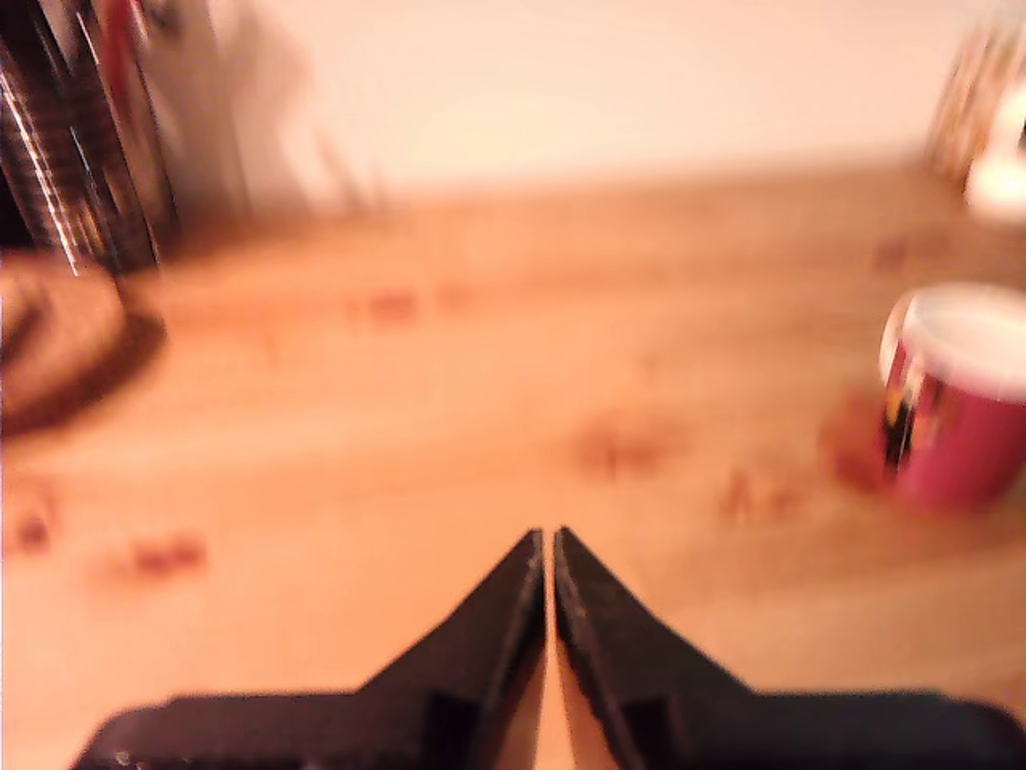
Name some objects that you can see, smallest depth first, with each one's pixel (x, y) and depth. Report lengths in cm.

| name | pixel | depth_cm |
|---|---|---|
| pink mug | [953, 356] | 34.1 |
| white object | [972, 337] | 39.2 |
| round wooden board | [64, 324] | 43.6 |

